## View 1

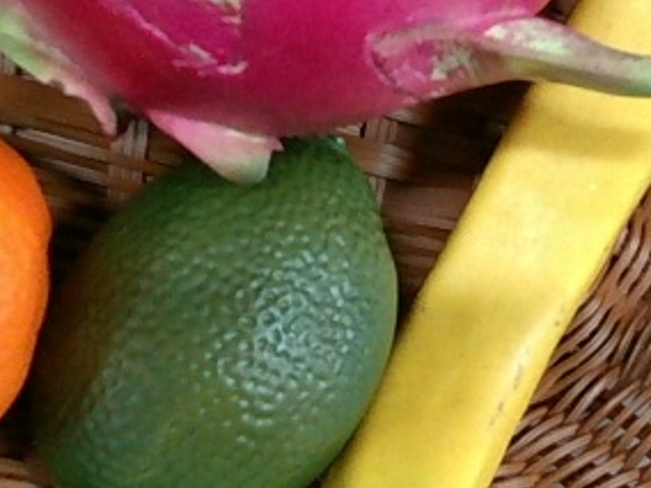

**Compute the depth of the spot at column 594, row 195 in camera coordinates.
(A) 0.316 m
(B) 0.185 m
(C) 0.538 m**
B

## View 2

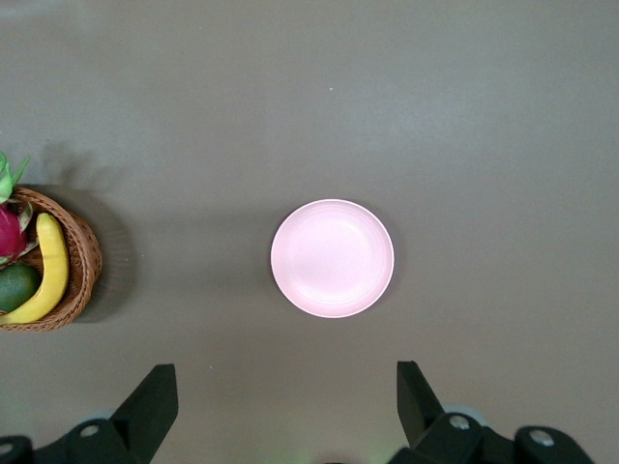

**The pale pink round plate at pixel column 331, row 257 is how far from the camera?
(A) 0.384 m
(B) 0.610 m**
B

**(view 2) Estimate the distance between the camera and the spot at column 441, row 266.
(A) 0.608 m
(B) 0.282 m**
A

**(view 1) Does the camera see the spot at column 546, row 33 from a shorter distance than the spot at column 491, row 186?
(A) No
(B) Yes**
B

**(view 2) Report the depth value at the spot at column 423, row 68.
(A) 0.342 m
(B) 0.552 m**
B

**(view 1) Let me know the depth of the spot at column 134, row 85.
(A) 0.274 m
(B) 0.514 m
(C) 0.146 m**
C

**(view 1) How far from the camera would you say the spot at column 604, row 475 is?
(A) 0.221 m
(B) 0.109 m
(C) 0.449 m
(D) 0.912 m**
A

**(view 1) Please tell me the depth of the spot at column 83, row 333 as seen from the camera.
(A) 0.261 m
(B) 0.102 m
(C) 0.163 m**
C

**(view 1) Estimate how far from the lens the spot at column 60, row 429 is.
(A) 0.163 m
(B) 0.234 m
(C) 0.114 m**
A

